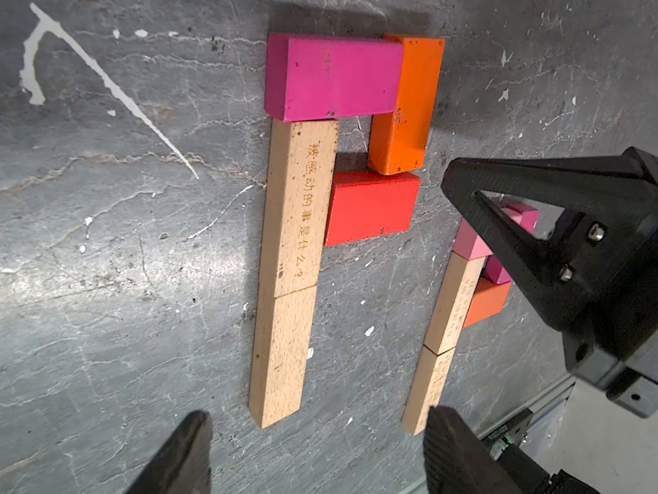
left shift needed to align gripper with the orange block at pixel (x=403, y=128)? No.
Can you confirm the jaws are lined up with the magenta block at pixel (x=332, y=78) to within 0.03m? No.
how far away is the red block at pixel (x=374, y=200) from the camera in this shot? Approximately 0.205m.
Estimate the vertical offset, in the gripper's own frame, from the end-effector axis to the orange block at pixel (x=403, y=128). Move 0.027m up.
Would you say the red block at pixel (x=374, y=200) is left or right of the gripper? Looks like right.
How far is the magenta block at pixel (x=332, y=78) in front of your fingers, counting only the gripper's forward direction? It's 0.104m.
